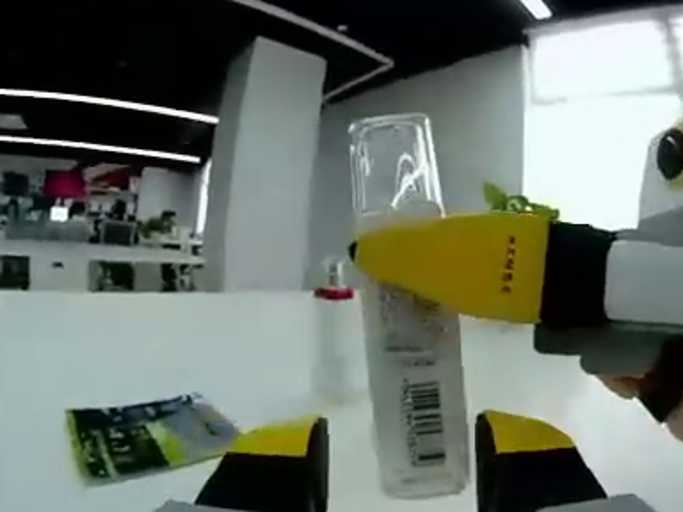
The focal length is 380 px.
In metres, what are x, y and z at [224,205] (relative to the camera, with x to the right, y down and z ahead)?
(-0.892, -0.375, 2.757)

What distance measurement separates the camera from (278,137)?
2.863 m

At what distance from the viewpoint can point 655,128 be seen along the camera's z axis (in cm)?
154.0

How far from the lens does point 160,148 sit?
4.686 metres

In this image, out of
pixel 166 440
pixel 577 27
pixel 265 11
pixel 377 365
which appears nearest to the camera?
pixel 377 365

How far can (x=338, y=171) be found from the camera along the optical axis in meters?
3.854

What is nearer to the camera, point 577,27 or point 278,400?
point 278,400

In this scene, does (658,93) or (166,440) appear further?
(658,93)

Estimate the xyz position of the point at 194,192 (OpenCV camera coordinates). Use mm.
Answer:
(-2035, -842, 4866)

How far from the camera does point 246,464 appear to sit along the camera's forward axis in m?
0.082

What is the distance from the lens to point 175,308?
2.660 feet

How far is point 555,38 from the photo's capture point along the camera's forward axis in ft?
6.610

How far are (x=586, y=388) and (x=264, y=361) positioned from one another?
461mm

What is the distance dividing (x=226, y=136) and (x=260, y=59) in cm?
67.6

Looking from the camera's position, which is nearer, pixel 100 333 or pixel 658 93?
pixel 100 333

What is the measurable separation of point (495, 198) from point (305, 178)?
2.223 m

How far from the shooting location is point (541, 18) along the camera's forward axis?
6.038ft

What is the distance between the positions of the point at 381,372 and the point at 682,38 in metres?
2.741

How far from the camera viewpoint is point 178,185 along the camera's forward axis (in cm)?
473.8

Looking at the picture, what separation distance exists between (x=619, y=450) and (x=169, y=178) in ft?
17.273

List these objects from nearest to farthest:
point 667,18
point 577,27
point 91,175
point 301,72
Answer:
point 667,18 < point 577,27 < point 301,72 < point 91,175

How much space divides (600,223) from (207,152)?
4696 millimetres

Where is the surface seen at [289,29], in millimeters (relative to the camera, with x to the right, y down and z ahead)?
(-488, -1841, 2677)
